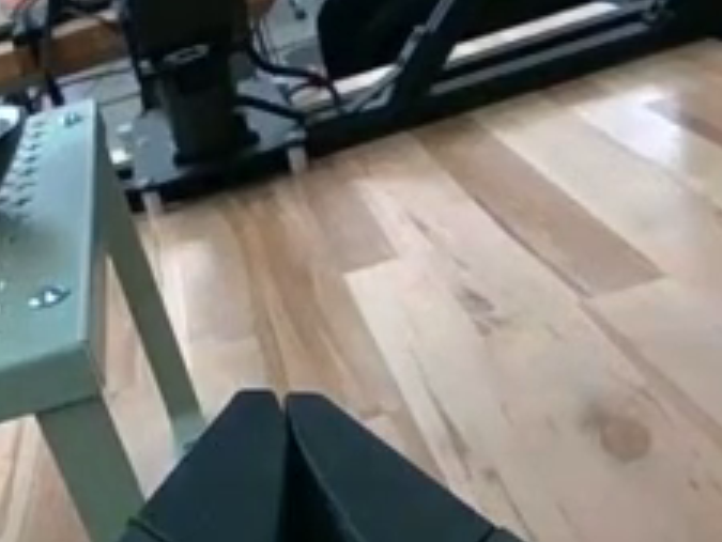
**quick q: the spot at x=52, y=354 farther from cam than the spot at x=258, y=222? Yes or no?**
No

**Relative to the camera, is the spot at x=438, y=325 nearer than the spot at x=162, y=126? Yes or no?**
Yes

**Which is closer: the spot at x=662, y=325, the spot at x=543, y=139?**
The spot at x=662, y=325

